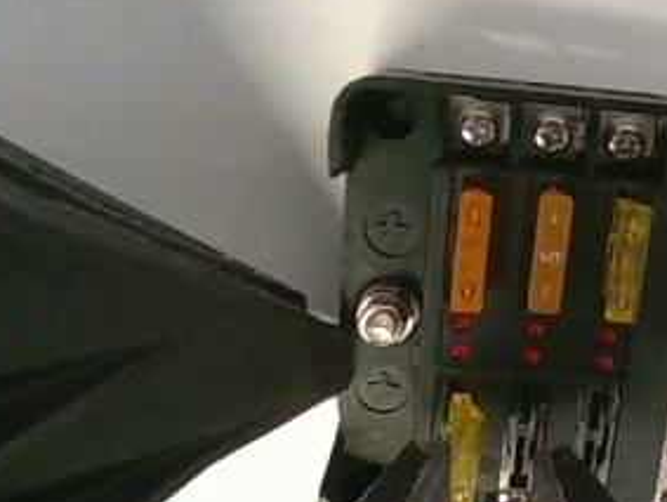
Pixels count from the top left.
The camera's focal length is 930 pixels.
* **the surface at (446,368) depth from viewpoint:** 0.155 m
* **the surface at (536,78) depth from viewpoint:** 0.166 m
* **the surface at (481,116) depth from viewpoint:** 0.151 m
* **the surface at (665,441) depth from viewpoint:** 0.153 m
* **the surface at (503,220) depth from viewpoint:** 0.147 m
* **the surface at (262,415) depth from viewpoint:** 0.158 m
